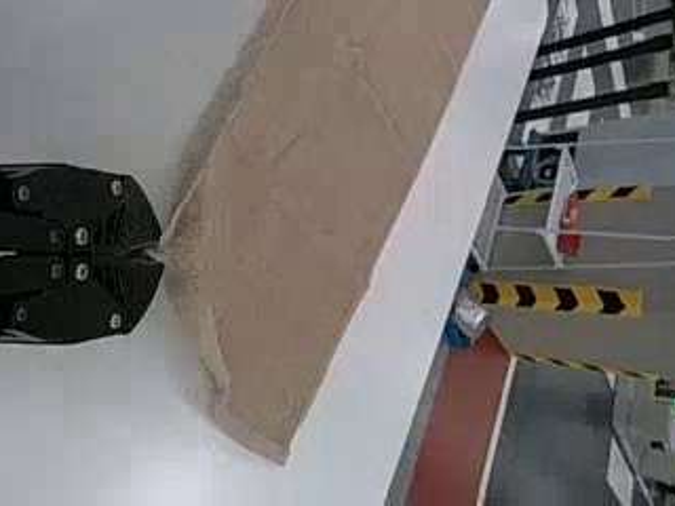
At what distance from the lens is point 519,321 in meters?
2.62

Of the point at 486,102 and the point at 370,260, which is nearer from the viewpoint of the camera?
the point at 370,260

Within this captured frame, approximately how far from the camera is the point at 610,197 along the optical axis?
245.8 centimetres

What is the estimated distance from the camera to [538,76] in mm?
2471

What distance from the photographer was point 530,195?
2736 mm

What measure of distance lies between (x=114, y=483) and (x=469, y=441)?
2.68 meters

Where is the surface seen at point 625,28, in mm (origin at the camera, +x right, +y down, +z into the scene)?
(1285, -1006, 2092)

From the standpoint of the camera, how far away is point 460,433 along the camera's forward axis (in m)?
2.57

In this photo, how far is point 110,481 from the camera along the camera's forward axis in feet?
0.98

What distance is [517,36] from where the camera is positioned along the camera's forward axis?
35.06 inches

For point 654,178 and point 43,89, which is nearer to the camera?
point 43,89

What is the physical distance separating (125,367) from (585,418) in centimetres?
545.3

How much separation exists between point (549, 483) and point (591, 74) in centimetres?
391.2

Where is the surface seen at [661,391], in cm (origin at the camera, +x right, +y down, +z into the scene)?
(500.3, 214.1, 729.8)

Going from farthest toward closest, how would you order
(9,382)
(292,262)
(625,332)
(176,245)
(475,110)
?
(625,332), (475,110), (292,262), (176,245), (9,382)

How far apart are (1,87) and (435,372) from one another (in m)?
2.29

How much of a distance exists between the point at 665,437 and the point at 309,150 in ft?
23.80

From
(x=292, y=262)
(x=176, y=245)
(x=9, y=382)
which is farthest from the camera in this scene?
(x=292, y=262)

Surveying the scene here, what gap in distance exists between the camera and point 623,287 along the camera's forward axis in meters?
2.15

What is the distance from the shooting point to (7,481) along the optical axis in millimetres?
256

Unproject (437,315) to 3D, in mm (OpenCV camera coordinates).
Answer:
(137, 86, 639)

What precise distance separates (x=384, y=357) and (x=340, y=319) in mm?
110

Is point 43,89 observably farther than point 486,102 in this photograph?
No
